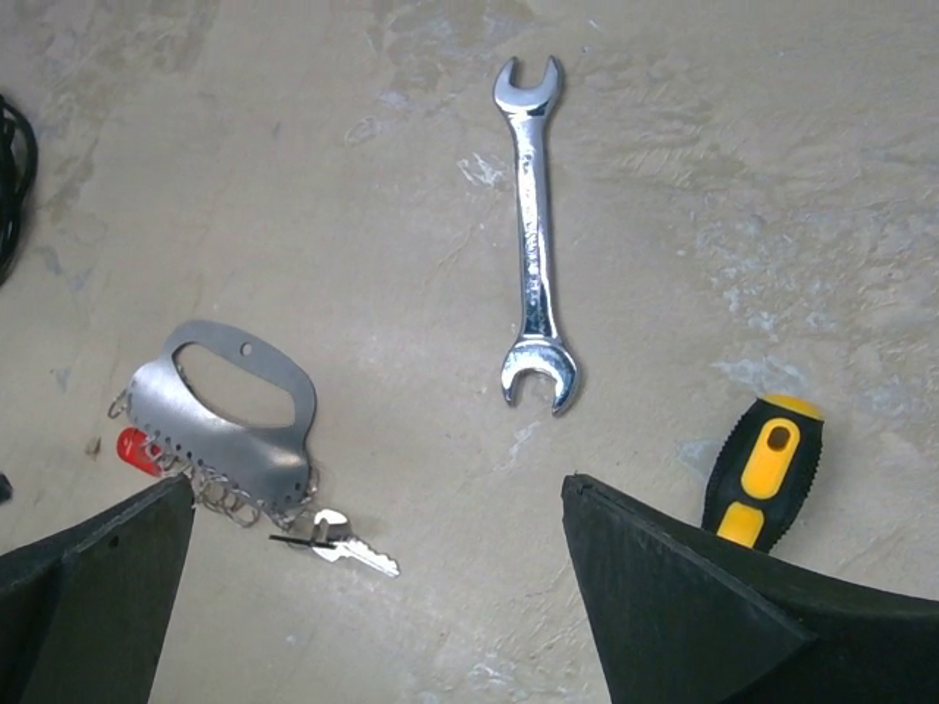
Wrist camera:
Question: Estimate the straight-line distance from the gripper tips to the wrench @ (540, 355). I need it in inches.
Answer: 6.2 in

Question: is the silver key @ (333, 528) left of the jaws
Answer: yes

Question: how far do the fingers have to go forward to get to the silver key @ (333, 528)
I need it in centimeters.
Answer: 8.1 cm

